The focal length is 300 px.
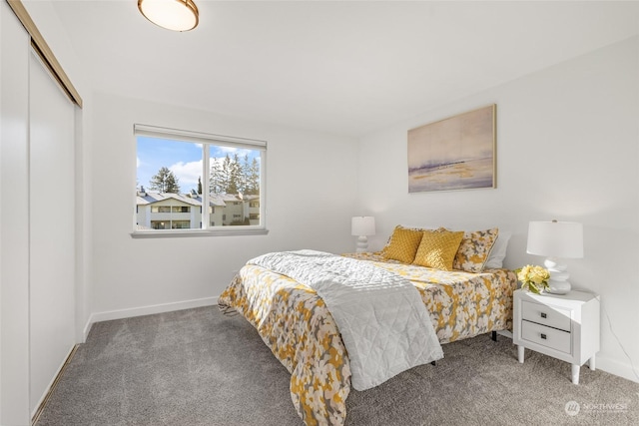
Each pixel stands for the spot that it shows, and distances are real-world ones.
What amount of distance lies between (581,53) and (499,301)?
2094 mm

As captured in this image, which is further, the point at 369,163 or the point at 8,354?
the point at 369,163

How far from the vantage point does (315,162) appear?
4.46 metres

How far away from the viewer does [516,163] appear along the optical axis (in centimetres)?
280

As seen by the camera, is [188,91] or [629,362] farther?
[188,91]

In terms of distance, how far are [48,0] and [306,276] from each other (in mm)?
2329

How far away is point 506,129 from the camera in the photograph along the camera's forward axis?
2881 millimetres

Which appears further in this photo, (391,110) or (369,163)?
(369,163)

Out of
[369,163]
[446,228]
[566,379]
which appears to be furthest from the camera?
[369,163]

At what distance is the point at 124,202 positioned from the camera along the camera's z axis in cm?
323

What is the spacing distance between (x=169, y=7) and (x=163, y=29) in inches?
16.5

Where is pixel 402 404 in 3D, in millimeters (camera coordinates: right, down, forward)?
(501, 1153, 1789)

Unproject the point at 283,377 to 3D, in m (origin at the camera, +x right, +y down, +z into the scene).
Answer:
(-0.25, 1.15, 2.07)

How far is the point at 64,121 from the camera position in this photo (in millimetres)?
2234

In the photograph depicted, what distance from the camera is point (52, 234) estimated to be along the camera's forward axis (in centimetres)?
200

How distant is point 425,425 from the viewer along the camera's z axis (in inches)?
63.6

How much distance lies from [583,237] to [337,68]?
242 cm

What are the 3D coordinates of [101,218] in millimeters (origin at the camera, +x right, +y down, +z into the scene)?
(-2288, 63, 3119)

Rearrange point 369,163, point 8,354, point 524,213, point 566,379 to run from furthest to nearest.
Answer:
point 369,163 > point 524,213 > point 566,379 > point 8,354

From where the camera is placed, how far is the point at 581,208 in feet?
7.77

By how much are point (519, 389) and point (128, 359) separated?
2.82 meters

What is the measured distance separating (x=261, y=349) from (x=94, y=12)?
8.75 ft

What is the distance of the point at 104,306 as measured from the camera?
3133mm
